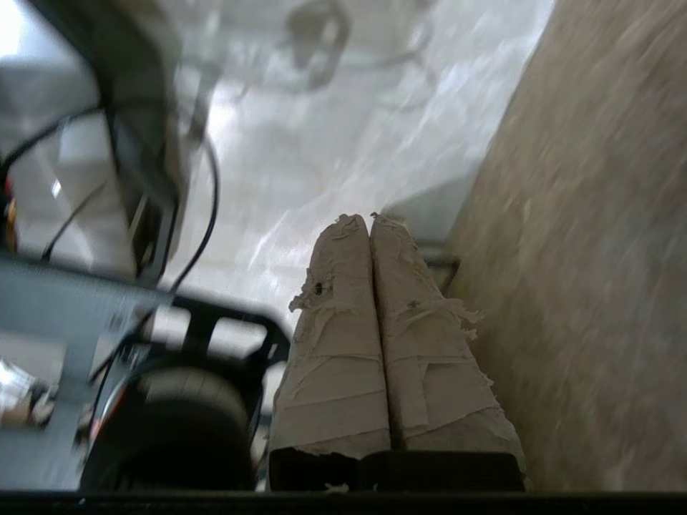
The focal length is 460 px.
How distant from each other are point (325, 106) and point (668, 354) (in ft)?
1.473

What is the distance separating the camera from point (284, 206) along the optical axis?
2.334 feet

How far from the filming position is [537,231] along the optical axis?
20.81 inches

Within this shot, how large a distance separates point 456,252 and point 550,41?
0.338 metres

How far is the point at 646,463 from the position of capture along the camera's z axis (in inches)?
14.10

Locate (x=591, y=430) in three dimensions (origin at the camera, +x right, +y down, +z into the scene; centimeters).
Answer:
(22.5, 15.8, 42.2)

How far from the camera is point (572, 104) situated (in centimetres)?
47.8

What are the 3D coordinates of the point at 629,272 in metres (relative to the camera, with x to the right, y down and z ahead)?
(0.238, 0.013, 0.389)

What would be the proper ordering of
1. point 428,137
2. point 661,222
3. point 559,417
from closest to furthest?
point 661,222 → point 559,417 → point 428,137

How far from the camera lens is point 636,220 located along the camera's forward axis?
384 mm

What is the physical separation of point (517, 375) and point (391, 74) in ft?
1.293

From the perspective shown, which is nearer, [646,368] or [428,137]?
[646,368]

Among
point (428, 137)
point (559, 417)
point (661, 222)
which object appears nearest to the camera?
point (661, 222)

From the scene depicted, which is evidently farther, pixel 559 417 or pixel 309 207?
pixel 309 207

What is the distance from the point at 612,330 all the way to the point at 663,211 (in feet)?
0.357

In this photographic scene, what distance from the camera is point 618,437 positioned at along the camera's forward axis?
0.389 meters

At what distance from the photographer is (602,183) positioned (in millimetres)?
427

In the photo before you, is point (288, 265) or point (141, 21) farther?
point (288, 265)

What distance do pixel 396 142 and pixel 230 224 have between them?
0.295 m

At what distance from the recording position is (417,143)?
0.642 metres

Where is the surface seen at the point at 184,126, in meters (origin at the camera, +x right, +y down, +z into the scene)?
(-0.211, -0.174, 0.601)

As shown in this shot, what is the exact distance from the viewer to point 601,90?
0.436 meters

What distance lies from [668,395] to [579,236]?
167mm
